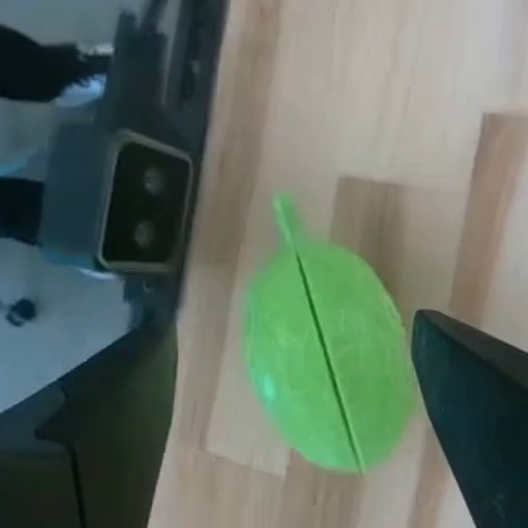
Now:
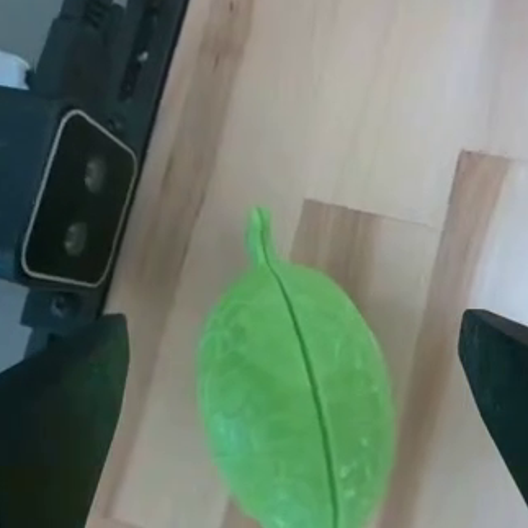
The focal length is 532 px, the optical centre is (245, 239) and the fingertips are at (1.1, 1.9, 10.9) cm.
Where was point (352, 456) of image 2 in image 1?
[361, 404]
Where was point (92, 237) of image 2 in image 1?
[159, 230]
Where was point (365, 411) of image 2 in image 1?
[372, 365]
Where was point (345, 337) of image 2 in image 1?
[353, 305]
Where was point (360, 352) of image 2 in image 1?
[368, 317]
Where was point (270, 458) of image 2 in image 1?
[297, 405]
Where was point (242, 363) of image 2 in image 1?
[269, 329]
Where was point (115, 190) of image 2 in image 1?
[173, 191]
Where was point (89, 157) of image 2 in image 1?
[146, 168]
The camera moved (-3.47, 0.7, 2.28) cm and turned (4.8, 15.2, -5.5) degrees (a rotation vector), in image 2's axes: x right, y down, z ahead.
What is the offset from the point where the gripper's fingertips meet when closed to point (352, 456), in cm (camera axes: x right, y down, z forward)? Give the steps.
Match in image 1: (361, 404)
Lens distortion: small
Without the rotation = (361, 404) rotated by (-4.8, -15.2, 5.5) degrees = (201, 455)
Shift in x = 201 - 352 = -151 px
Pixels from centre = 201 - 245 = -44 px
Depth = (focal length * move right - pixels from centre * move ahead) / shift = (532 * (-3.47) - (-44) * 2.28) / (-151) = (-1846.04 - (-100.32)) / (-151) = -1745.72 / (-151) = 11.6 cm
Right of the camera = (x - centre x) * depth / focal length = (352 - 245) * 11.6 / 532 = 2.3 cm
Down from the camera = (y - centre y) * depth / focal length = (456 - 239) * 11.6 / 532 = 4.7 cm
From the fingertips = (right, down, depth) - fingertips = (2.3, 4.7, 11.6) - (1.1, 1.9, 10.9) = (1.2, 2.8, 0.7) cm
Would the fingertips close on that exact spot? no
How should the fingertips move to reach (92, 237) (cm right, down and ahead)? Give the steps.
Match in image 1: (159, 230)
Lens distortion: small
Without the rotation = (159, 230) rotated by (-4.8, -15.2, 5.5) degrees = (3, 260)
Shift in x = 3 - 92 = -89 px
Pixels from centre = 3 - 245 = -242 px
Depth = (focal length * move right - pixels from centre * move ahead) / shift = (532 * (-3.47) - (-242) * 2.28) / (-89) = (-1846.04 - (-551.76)) / (-89) = -1294.28 / (-89) = 14.5 cm
Right of the camera = (x - centre x) * depth / focal length = (92 - 245) * 14.5 / 532 = -4.2 cm
Down from the camera = (y - centre y) * depth / focal length = (237 - 239) * 14.5 / 532 = -0.1 cm
From the fingertips = (right, down, depth) - fingertips = (-4.2, -0.1, 14.5) - (1.1, 1.9, 10.9) = (-5.3, -2.0, 3.6) cm
Would the fingertips close on that exact spot? no
